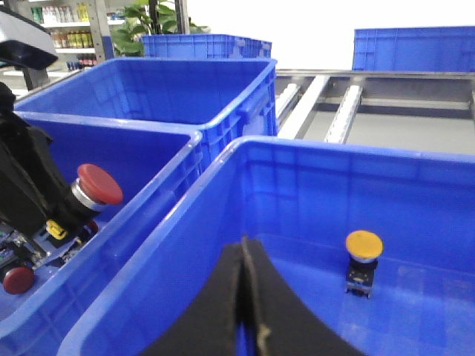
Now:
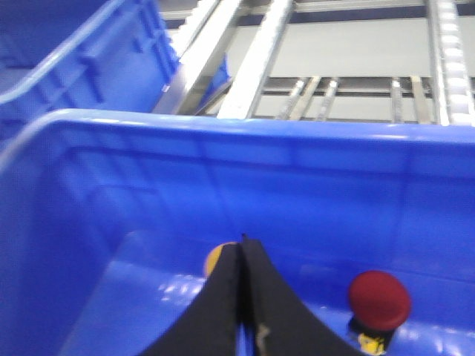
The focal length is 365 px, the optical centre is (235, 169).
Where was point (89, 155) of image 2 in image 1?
[259, 167]
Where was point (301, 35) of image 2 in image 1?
[366, 122]
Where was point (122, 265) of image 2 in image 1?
hidden
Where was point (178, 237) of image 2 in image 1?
[297, 242]
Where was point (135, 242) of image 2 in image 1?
[264, 242]
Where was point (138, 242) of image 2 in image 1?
[266, 242]
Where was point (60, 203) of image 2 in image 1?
[236, 196]
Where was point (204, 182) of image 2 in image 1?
[341, 192]
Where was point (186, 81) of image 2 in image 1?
hidden
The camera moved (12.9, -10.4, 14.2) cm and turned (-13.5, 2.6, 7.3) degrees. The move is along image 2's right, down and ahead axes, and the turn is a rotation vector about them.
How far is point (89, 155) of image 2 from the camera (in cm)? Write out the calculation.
Same point in image 1: (259, 167)
Lens distortion: small
Without the rotation = (259, 167) rotated by (13.5, -2.6, -7.3) degrees = (237, 77)
Disparity in x = 237 - 89 = 148 px
Pixels from centre = 237 - 235 = 2 px
Depth = (focal length * move right - pixels from centre * move ahead) / disparity = (365 * 12.9 - 2 * 14.2) / 148 = (4708.5 - 28.4) / 148 = 4680.1 / 148 = 31.6 cm
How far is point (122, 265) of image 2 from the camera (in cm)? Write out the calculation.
Same point in image 1: hidden, so can't triangulate
Estimated depth ~ 37.8 cm
